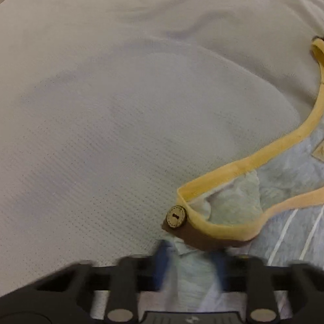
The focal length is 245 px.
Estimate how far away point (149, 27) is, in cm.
25.0
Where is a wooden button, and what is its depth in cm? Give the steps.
Position in the image: (176, 216)
Edges: (169, 226), (183, 207)
Size in the image = sqrt((183 - 169)**2 + (226 - 207)**2) = 24 px
True size ~ 1.5 cm
Distance = focal length * true size / size in the image = 245 * 1.5 / 24 = 15.3 cm
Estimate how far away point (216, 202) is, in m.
0.166
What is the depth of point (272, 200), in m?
0.167
